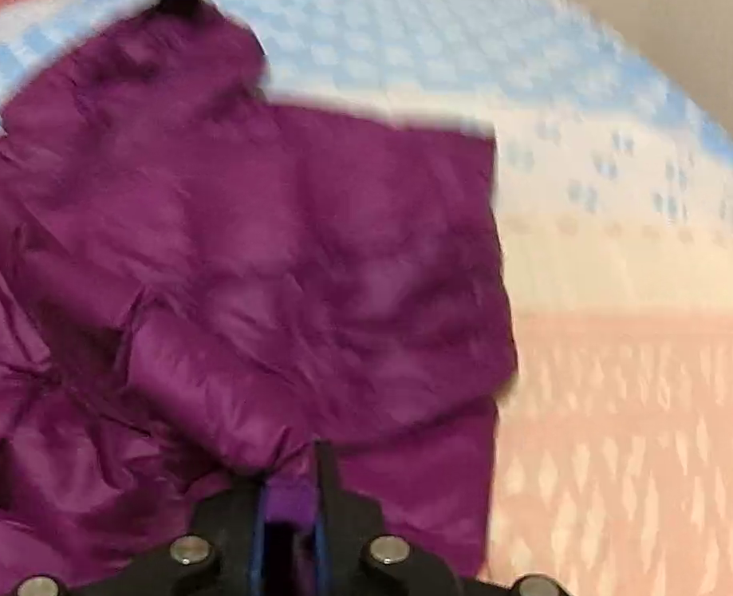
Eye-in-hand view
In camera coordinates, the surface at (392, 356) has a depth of 165 millimetres.
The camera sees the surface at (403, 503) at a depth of 137 millimetres.
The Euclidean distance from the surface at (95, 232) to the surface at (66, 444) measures 81 millimetres.
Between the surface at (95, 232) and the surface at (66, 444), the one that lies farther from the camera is the surface at (95, 232).
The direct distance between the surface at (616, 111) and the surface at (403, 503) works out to 378 millimetres.
